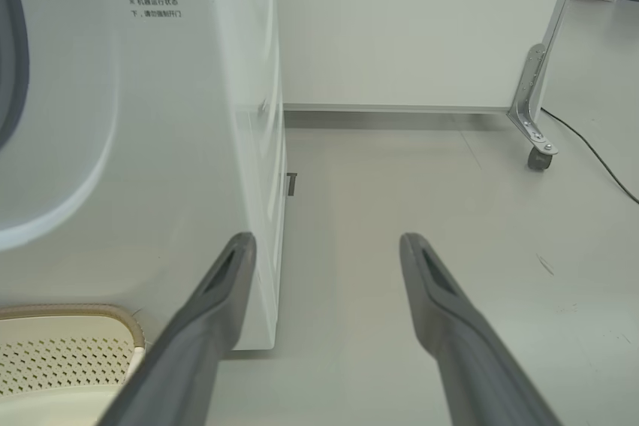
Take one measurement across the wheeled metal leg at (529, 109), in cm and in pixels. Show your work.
Real span ≈ 23.9 cm
Edge pixels: (525, 63), (536, 170)
Span in the image = √((536 − 525)² + (170 − 63)²) = 108 px
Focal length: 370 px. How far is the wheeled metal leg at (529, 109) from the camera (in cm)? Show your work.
Depth = focal length × real span ÷ span in the image = 370 × 23.9 ÷ 108 = 81.9 cm
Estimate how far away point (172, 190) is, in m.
0.275
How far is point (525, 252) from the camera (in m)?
0.599
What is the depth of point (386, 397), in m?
0.422
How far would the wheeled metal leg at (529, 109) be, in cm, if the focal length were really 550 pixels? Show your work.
Depth = focal length × real span ÷ span in the image = 550 × 23.9 ÷ 108 = 121.7 cm
